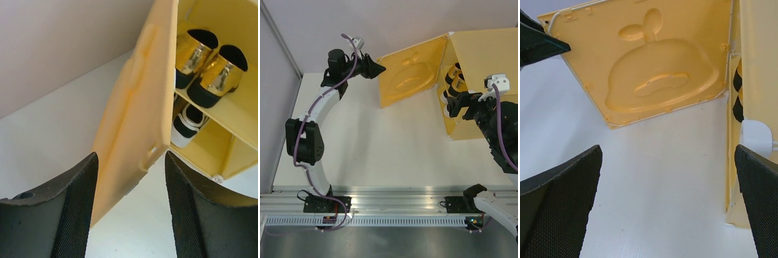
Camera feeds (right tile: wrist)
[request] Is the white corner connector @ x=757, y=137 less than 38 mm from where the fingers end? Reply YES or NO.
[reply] NO.
